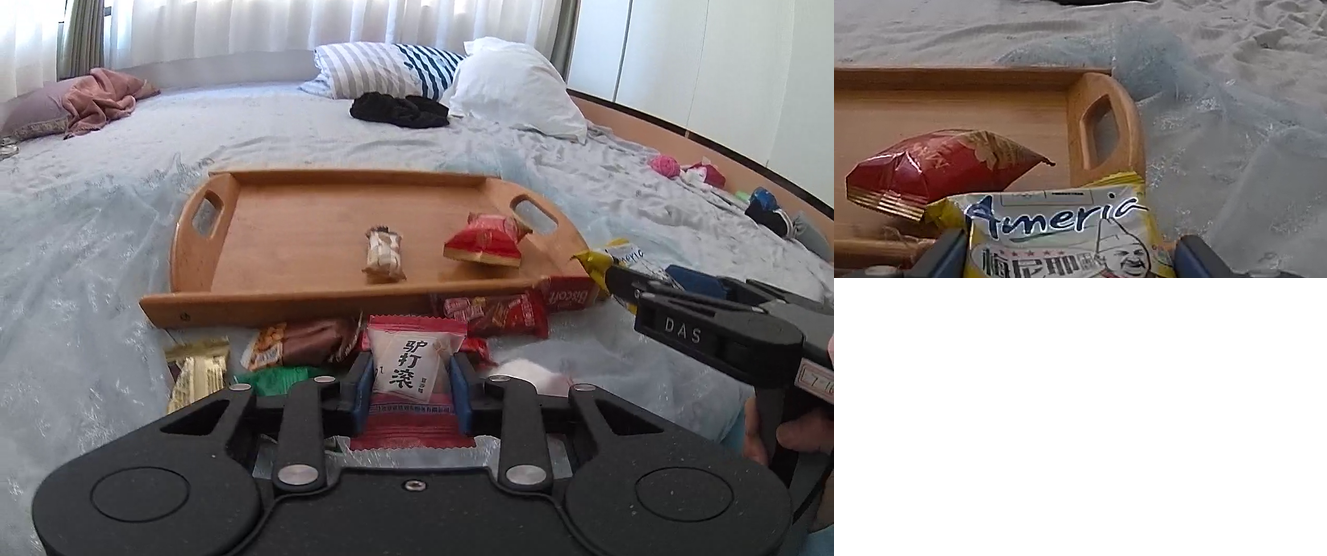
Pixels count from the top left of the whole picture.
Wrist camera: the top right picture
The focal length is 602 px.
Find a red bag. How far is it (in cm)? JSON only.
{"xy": [937, 163], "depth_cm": 26.4}
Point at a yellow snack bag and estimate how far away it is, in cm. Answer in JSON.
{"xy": [1064, 271], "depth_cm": 13.5}
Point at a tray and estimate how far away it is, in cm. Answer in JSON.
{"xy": [888, 109], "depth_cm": 41.1}
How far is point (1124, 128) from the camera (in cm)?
31.2
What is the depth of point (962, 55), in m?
0.576
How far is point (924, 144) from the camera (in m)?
0.277
